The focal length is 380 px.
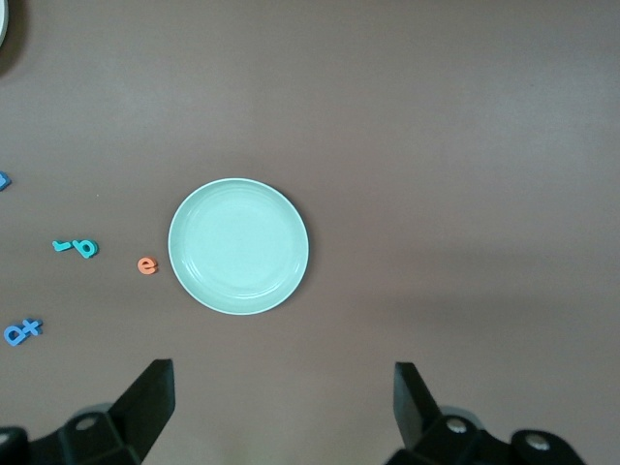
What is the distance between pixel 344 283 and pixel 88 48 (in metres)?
0.48

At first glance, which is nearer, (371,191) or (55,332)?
(371,191)

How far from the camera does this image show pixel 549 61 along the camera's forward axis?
19.27 inches

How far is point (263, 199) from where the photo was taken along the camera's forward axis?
526 millimetres

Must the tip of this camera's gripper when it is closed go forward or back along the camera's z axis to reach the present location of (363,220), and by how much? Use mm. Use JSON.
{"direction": "forward", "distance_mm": 373}

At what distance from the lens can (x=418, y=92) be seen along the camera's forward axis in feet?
1.64

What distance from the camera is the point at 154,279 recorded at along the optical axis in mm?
565

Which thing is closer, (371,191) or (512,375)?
(371,191)

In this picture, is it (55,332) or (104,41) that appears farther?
(55,332)

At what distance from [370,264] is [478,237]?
15.9 cm

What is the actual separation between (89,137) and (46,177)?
0.296ft

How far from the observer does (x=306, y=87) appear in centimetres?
50.4

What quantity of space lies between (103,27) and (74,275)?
1.172ft

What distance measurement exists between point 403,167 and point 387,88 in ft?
0.35

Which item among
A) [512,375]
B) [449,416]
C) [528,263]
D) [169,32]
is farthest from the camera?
[512,375]

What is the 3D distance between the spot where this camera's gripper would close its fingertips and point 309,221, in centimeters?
38.4

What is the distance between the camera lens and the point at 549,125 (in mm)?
505

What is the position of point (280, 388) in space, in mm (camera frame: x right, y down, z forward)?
(-51, 247, 595)

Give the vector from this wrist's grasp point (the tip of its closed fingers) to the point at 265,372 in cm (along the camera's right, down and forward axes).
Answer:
(-6.3, 15.9, 42.6)

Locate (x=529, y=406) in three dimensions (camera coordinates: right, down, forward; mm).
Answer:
(343, 272, 587)

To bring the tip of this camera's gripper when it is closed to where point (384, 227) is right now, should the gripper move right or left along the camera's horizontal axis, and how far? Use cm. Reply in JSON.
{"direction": "right", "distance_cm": 11.3}

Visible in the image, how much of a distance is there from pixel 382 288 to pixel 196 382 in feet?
1.09

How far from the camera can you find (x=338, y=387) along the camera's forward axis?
591mm

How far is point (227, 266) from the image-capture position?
0.55m

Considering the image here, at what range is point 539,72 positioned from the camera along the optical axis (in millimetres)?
492

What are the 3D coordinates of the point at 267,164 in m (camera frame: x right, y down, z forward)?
(-0.062, -0.098, 0.525)

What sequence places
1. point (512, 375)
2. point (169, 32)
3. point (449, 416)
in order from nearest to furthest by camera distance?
point (449, 416)
point (169, 32)
point (512, 375)
